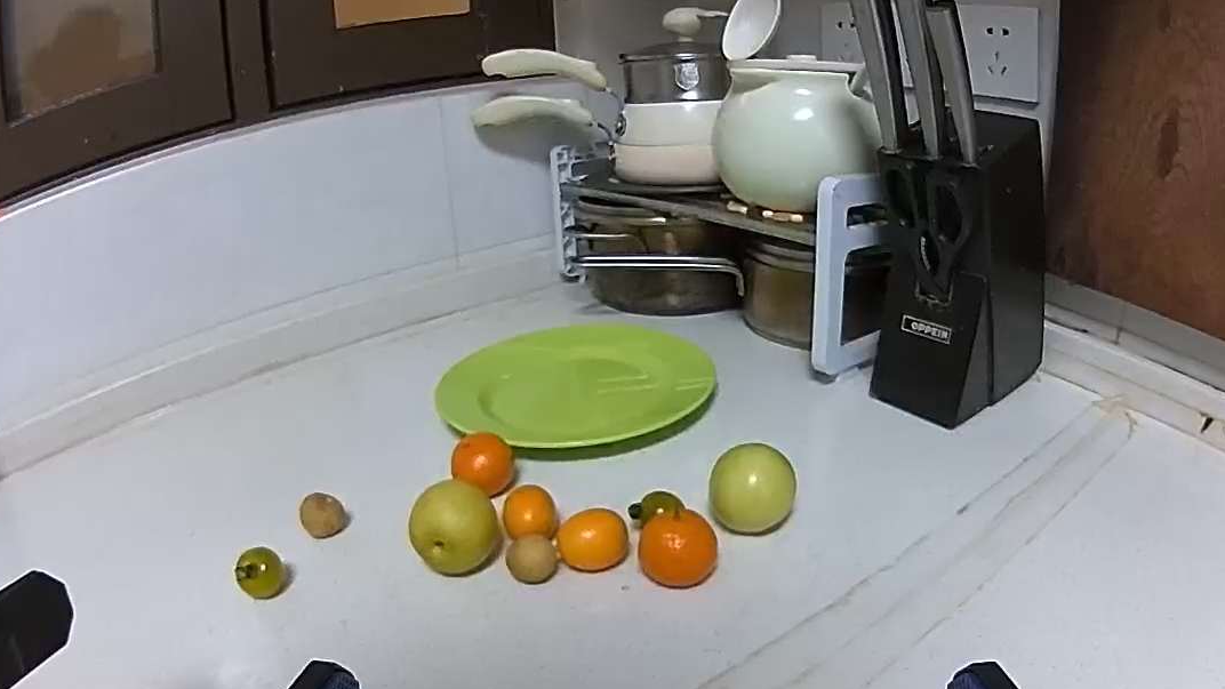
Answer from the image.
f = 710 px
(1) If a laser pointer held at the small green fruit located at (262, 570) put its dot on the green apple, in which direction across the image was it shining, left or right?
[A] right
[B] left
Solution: A
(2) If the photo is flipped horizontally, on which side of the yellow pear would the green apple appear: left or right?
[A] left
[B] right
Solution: A
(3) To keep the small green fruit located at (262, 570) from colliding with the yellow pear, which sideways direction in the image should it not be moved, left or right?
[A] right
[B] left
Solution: A
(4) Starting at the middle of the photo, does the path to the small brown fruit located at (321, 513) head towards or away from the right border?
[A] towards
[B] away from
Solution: B
